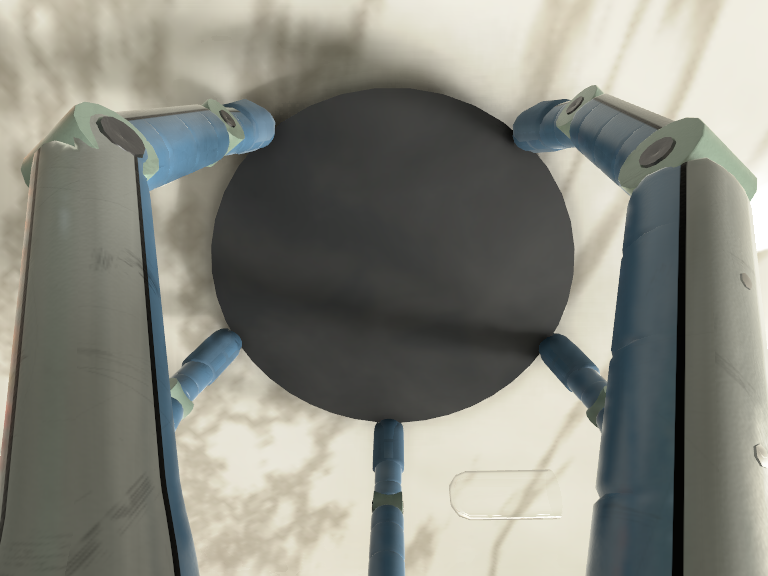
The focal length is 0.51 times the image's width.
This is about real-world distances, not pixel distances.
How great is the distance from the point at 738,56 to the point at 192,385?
0.24 meters

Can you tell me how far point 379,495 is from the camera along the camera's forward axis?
17.6cm

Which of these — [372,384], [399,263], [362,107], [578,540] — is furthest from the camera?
[578,540]

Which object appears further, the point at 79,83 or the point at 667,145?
the point at 79,83

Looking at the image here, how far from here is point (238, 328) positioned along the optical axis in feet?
0.59

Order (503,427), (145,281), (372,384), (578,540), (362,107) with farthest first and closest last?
(578,540) > (503,427) > (372,384) > (362,107) > (145,281)

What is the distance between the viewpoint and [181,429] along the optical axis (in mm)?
240

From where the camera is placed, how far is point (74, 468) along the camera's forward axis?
1.44 inches

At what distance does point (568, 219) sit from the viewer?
0.513 feet

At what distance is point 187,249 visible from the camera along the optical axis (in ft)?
0.63

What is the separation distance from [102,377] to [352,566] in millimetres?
316

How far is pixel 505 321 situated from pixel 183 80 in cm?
16.4

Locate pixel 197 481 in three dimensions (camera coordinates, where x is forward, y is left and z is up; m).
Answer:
(0.259, 0.119, -0.123)

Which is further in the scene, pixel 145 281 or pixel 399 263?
pixel 399 263

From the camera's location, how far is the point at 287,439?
9.51 inches

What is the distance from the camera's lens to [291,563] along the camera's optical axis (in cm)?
29.3

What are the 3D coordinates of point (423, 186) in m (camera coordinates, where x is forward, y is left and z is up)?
(0.150, -0.015, 0.038)

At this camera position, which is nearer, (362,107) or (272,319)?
(362,107)

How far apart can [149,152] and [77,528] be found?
0.191 ft

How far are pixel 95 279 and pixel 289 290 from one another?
122mm

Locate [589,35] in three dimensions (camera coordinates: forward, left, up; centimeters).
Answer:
(15.1, -7.6, 9.4)

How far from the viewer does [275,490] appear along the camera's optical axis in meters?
0.26

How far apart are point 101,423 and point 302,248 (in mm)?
125
